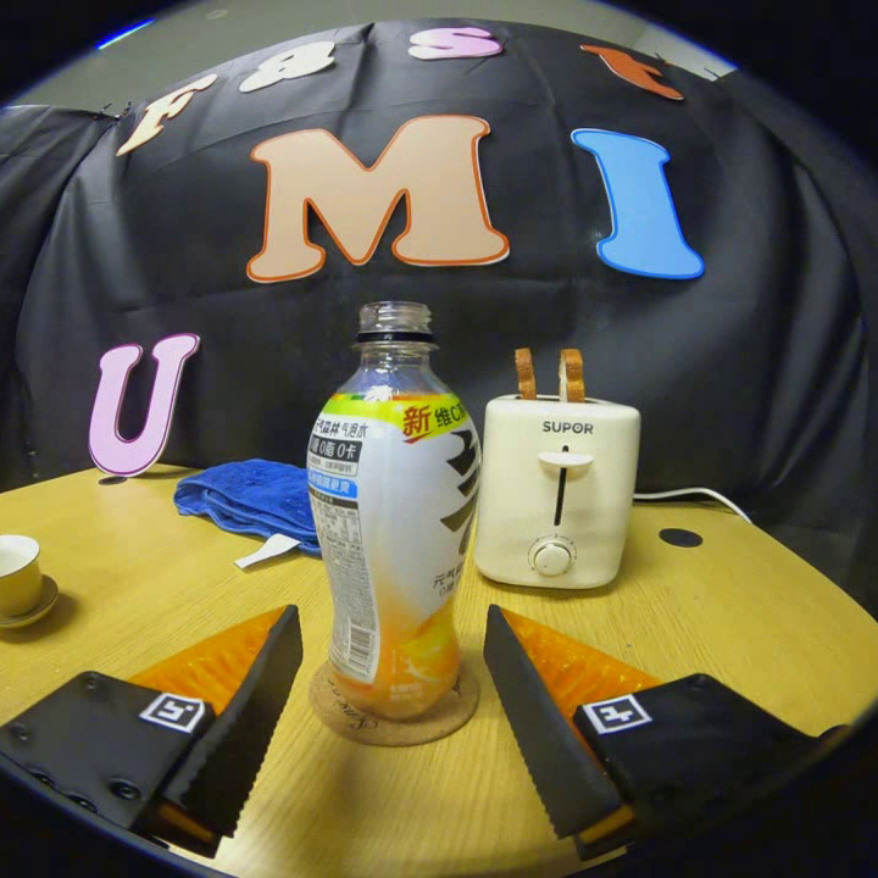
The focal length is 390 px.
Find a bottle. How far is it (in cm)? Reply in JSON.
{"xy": [393, 440], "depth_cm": 10.1}
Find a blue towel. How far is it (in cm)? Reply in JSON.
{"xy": [246, 492], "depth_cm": 40.7}
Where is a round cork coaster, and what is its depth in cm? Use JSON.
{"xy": [360, 727], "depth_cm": 13.8}
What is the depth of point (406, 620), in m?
0.12
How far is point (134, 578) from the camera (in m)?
0.26
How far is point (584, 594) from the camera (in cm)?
25.1
